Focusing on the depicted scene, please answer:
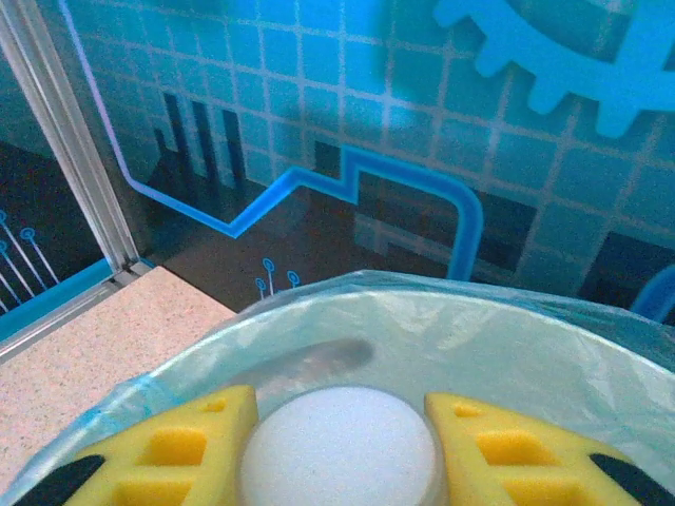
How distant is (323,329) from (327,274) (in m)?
0.226

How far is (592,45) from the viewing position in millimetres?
197

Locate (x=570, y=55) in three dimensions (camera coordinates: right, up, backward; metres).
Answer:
(0.115, 0.101, -0.204)

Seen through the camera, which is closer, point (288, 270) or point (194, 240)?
point (288, 270)

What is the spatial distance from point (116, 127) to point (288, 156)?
0.946ft

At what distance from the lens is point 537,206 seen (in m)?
0.253

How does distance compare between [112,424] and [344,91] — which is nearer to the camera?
[112,424]

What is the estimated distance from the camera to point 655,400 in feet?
0.501

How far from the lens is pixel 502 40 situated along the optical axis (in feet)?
0.714

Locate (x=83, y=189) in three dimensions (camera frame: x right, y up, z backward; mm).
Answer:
(-377, 100, -604)

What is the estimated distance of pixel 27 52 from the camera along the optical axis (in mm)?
488

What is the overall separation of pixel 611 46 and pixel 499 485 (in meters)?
0.217

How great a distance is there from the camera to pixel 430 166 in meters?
0.282

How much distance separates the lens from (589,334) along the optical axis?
0.164 meters

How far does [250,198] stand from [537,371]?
1.057 feet

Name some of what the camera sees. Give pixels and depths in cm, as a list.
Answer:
- white-capped bottle (340, 423): 7.3 cm
- blue-lined bin (506, 332): 17.9 cm

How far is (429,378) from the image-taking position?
0.660 ft

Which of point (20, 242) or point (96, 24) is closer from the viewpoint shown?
point (96, 24)
